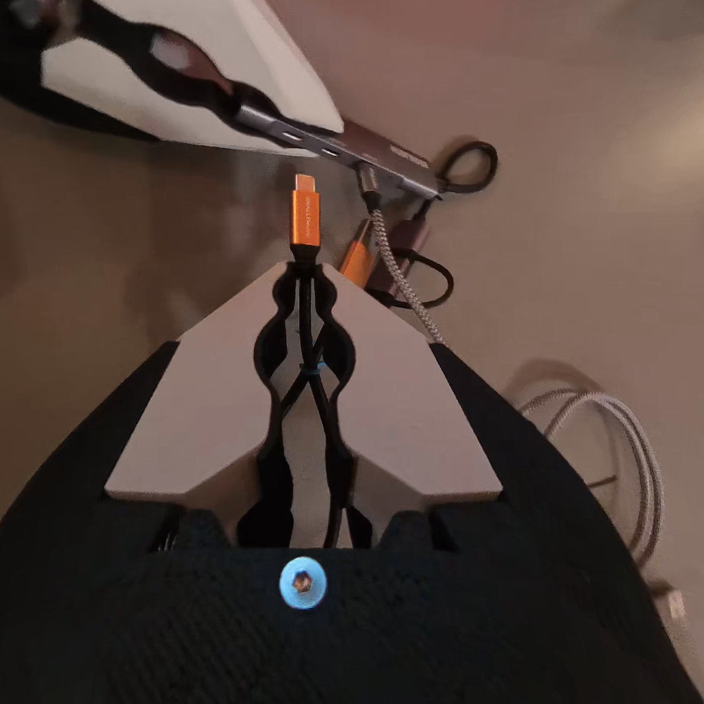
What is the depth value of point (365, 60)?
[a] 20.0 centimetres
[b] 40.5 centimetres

[a] 20.0 centimetres

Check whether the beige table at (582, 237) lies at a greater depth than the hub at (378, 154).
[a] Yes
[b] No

[a] Yes

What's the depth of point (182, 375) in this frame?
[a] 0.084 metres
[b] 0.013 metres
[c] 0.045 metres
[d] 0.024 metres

[a] 0.084 metres

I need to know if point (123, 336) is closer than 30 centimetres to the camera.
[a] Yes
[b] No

[a] Yes

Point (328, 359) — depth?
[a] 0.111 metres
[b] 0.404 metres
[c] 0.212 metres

[a] 0.111 metres

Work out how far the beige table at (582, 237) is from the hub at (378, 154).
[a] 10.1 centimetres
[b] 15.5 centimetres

[b] 15.5 centimetres

